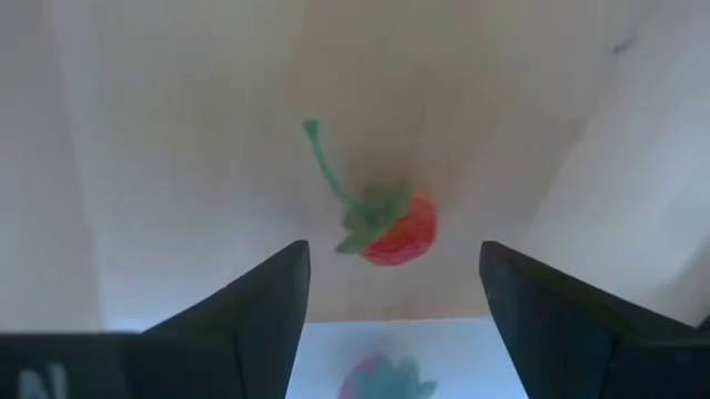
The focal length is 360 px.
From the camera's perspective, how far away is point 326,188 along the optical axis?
0.113 m

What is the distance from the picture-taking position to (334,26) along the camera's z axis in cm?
9.0

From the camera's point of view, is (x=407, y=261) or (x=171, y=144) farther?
(x=407, y=261)

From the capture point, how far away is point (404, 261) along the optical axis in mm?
129

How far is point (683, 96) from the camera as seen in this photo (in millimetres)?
106

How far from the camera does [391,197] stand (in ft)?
0.382

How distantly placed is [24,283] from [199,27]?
0.111m

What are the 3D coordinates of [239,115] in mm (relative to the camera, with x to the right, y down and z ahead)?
(-32, -22, 100)

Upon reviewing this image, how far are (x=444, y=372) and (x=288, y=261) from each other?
4.63 inches

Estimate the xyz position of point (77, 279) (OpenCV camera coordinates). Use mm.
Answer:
(-97, 29, 124)

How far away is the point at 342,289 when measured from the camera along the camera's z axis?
13.5 cm

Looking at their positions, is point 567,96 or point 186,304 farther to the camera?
point 186,304

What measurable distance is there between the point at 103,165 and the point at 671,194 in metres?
0.186

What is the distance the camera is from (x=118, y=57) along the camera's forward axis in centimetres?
9.0

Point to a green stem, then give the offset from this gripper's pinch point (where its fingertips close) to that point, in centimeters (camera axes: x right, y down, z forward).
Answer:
(330,174), offset (-1.8, -2.5, 0.2)

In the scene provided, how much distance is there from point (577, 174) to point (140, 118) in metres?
0.135

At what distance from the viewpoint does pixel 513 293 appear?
3.29 inches

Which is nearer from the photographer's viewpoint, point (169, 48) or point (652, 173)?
point (169, 48)
